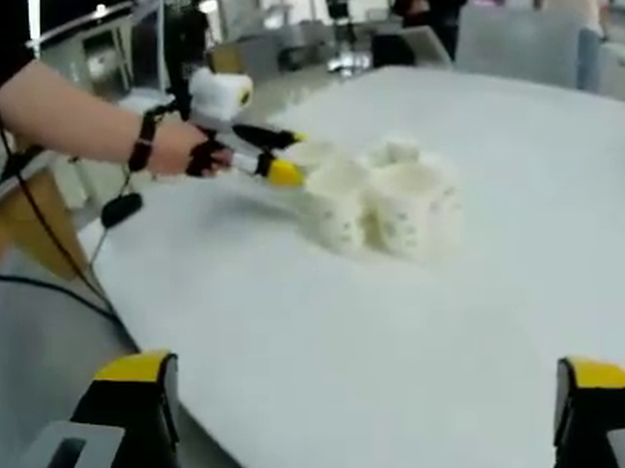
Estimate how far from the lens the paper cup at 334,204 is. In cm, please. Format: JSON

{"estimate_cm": 35.7}

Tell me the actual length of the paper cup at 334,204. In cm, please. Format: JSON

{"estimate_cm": 10.8}

